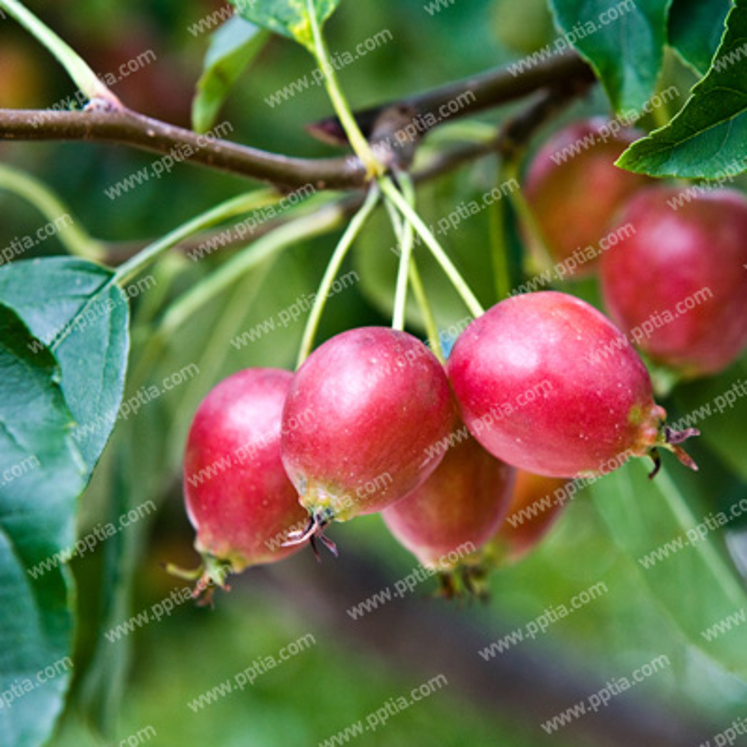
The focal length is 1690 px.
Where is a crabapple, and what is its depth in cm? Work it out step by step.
Pixel: (556, 389)
Endpoints: (458, 338), (693, 464)
Apparent size = √((693 − 458)² + (464 − 338)²) = 267 px
Real size ≈ 3.4 cm
Depth = focal length × real size / apparent size = 1690 × 3.4 / 267 = 21.5 cm
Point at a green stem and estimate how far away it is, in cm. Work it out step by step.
Pixel: (246, 263)
Endpoints: (154, 335), (336, 207)
Apparent size = √((336 − 154)² + (335 − 207)²) = 223 px
Real size ≈ 3.9 cm
Depth = focal length × real size / apparent size = 1690 × 3.9 / 223 = 29.6 cm
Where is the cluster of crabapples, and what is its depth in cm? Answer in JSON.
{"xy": [488, 385], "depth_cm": 21.7}
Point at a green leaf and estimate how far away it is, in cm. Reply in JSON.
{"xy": [697, 579], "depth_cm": 28.9}
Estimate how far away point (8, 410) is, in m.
0.213
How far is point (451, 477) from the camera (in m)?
0.231
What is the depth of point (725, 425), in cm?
30.2
